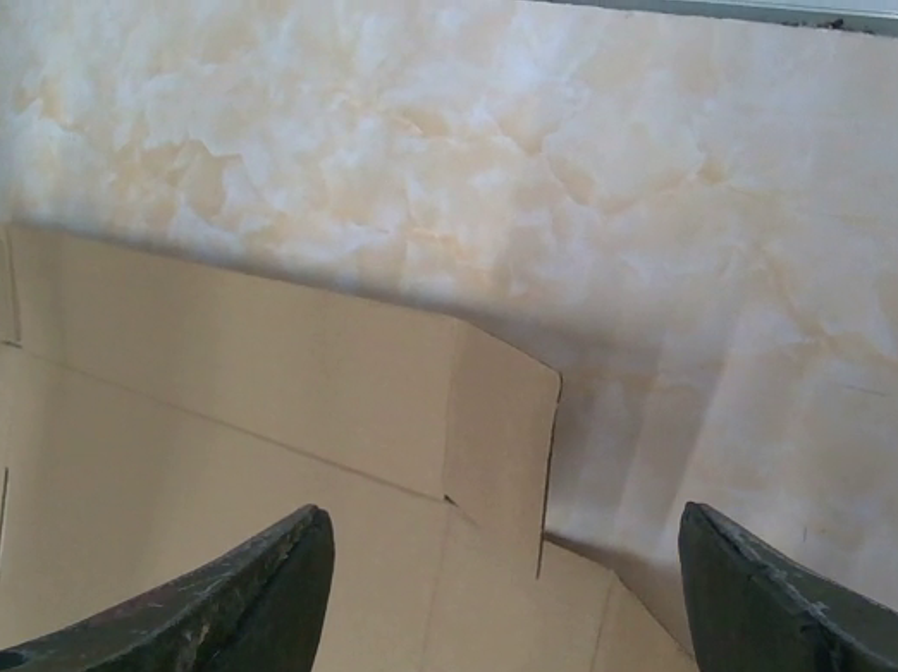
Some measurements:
Project the fingertip-to-box at column 102, row 401 vector onto the approach axis: how long is it? Answer: 136 mm
How far sideways must you move the gripper to be aligned with the box at column 102, row 401? Answer: 183 mm left
